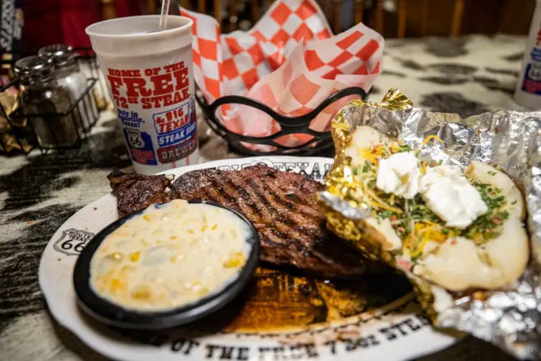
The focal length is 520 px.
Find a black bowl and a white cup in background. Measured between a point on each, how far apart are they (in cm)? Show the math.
Black bowl: pixel (157, 317), depth ≈ 33.4 cm
White cup in background: pixel (151, 86), depth ≈ 47.7 cm
Gap across the image ≈ 17.8 cm
Depth gap = 47.7 − 33.4 = 14.3 cm
Total distance = √(gap across the image² + depth gap²) = √(17.8² + 14.3²) = 22.8 cm
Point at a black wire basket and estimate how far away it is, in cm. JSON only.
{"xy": [284, 122], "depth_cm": 51.2}
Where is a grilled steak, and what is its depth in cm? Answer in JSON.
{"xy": [277, 216], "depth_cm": 44.1}
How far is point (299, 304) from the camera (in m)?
0.39
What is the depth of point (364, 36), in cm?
53.8
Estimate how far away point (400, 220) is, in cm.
38.3
